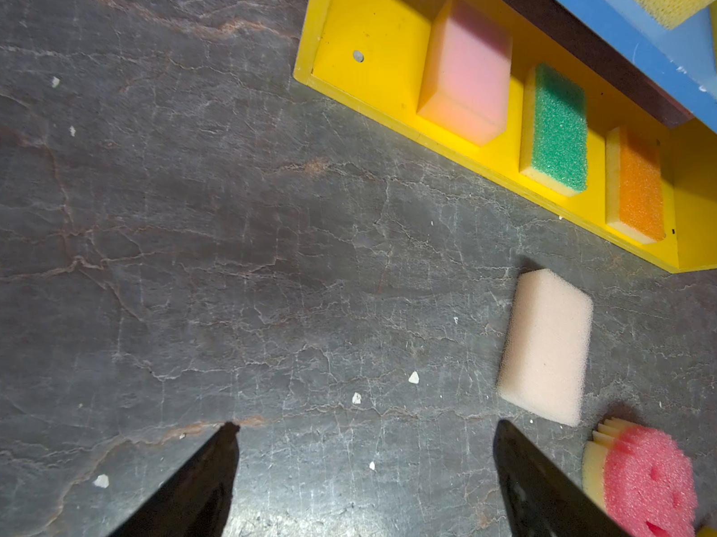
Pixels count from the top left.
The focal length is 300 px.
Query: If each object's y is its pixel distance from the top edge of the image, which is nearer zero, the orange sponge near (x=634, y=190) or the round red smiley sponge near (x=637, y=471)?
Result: the orange sponge
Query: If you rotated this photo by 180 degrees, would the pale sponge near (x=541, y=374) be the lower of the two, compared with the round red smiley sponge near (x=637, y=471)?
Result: yes
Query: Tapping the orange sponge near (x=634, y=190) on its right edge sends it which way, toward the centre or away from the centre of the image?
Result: toward the centre
